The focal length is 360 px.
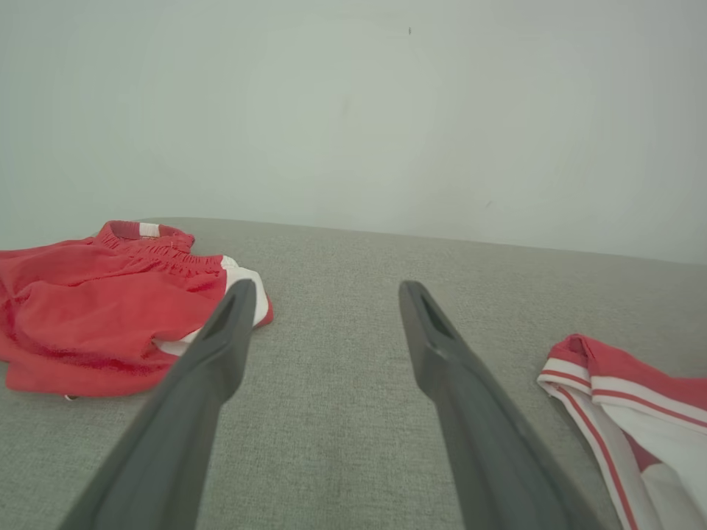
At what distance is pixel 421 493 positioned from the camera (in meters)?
0.185

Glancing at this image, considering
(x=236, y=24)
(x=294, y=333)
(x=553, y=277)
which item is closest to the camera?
(x=294, y=333)

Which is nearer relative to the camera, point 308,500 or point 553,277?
point 308,500

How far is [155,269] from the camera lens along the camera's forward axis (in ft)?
0.896

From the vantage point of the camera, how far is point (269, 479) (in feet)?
0.595

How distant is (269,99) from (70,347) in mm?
494

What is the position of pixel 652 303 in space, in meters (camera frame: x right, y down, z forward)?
(0.299, 0.039, 0.375)

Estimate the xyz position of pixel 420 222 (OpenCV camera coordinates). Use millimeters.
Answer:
(121, -77, 669)

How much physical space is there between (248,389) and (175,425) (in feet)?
0.579

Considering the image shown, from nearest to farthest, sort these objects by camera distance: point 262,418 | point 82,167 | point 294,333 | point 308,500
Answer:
point 308,500 < point 262,418 < point 294,333 < point 82,167

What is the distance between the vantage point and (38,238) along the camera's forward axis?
26.11 inches

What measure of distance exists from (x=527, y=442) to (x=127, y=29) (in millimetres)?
715

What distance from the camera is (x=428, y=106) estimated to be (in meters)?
0.584

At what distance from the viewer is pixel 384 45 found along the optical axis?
1.790 feet

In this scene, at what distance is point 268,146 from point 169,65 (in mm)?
198

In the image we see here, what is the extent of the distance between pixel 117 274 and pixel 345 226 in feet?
1.470

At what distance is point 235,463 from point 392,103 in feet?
1.816

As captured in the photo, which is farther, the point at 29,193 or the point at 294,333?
the point at 29,193

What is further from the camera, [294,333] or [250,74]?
[250,74]

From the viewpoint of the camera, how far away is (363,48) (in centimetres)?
54.6

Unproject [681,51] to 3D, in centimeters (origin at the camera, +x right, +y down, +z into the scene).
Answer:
(48.8, -31.9, 55.9)

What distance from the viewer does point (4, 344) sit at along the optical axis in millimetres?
201

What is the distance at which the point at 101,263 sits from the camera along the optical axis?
26.6 cm
